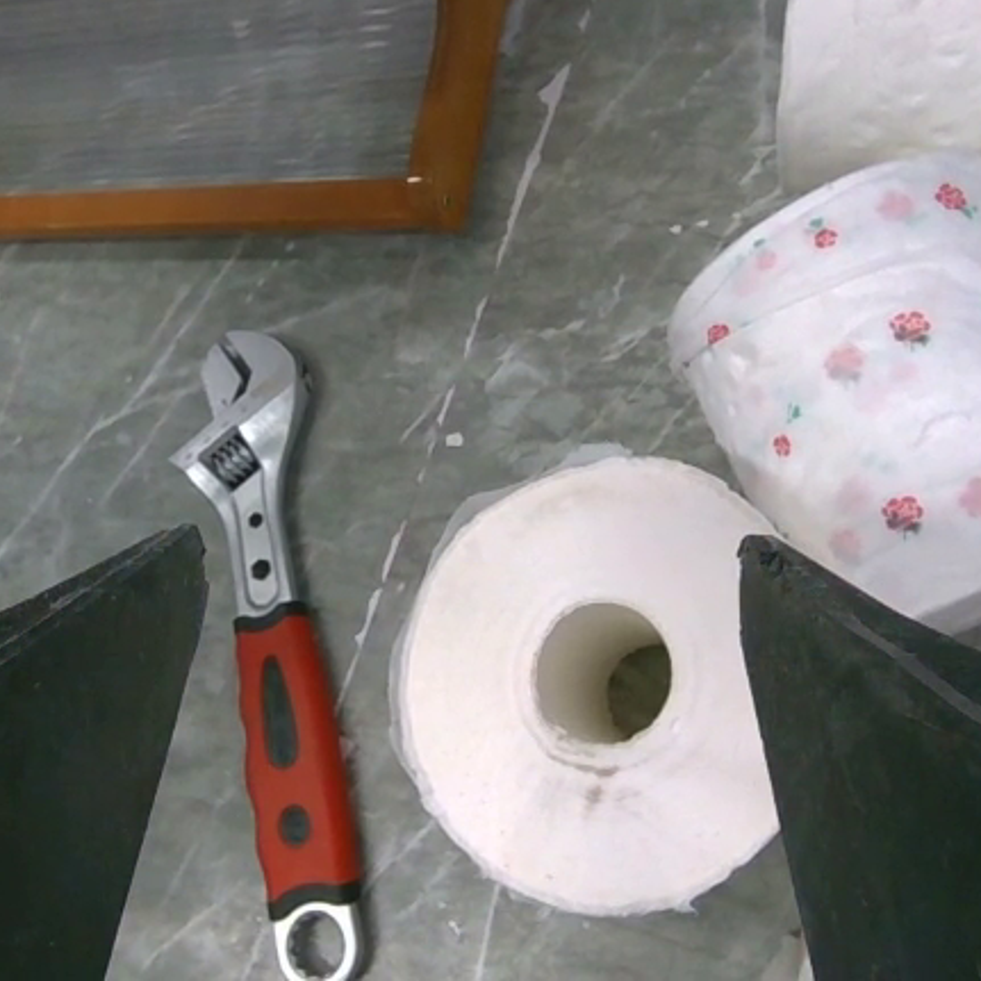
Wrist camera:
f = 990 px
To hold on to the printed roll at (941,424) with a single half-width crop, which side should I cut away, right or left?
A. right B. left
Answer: B
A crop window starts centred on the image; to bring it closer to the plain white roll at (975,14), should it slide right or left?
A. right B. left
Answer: A
